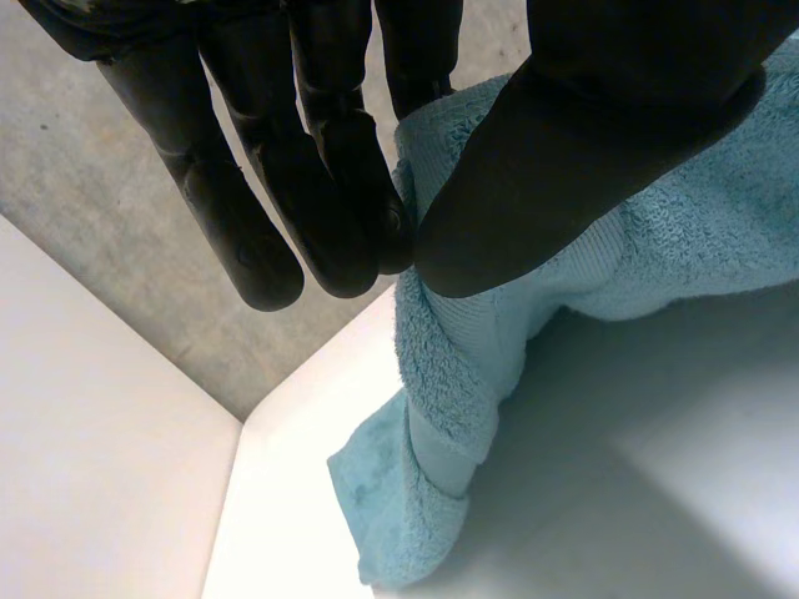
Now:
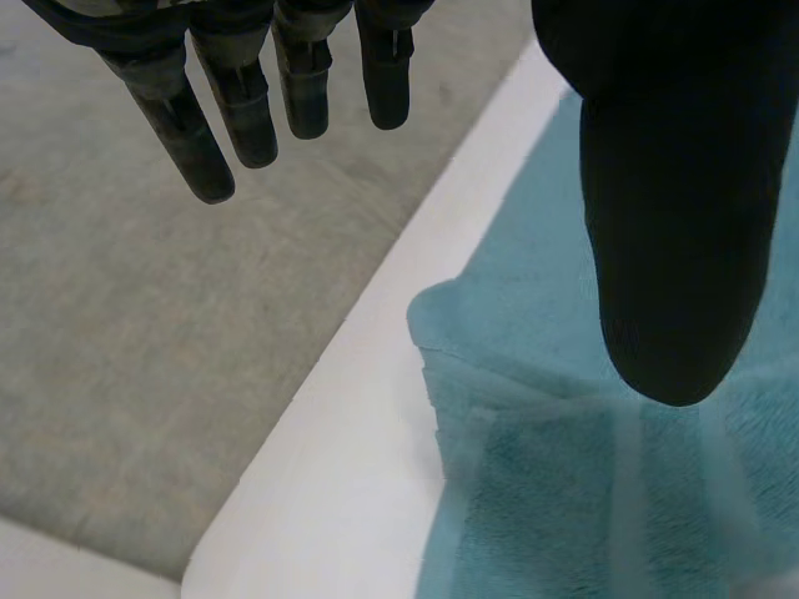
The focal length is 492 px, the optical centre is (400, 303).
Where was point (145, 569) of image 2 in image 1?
[221, 403]
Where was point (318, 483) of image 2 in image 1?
[366, 374]
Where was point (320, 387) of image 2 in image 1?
[393, 301]
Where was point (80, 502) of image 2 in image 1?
[186, 335]
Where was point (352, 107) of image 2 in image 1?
[493, 50]
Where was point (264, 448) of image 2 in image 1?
[334, 339]
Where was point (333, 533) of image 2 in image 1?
[364, 412]
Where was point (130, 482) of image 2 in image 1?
[225, 332]
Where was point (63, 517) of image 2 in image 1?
[172, 342]
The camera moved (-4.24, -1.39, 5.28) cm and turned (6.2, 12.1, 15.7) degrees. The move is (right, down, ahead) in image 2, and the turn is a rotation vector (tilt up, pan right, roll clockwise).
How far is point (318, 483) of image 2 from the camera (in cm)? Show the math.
In image 1: (366, 374)
Lens distortion: small
Corrected for the turn = (366, 374) rotated by (-6.2, -12.1, -15.7) degrees = (287, 454)
Disparity in x = 287 - 318 = -31 px
Pixels from centre = 287 - 400 = -113 px
Depth = (focal length × move right - pixels from centre × move ahead) / disparity = (492 × (-4.24) - (-113) × 5.28) / (-31) = (-2086.08 - (-596.64)) / (-31) = -1489.44 / (-31) = 48.0 cm
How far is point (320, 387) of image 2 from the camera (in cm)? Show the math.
In image 1: (393, 301)
Lens distortion: small
Corrected for the turn = (393, 301) rotated by (-6.2, -12.1, -15.7) degrees = (295, 371)
Disparity in x = 295 - 320 = -25 px
Pixels from centre = 295 - 400 = -105 px
Depth = (focal length × move right - pixels from centre × move ahead) / disparity = (492 × (-4.24) - (-105) × 5.28) / (-25) = (-2086.08 - (-554.4)) / (-25) = -1531.68 / (-25) = 61.3 cm
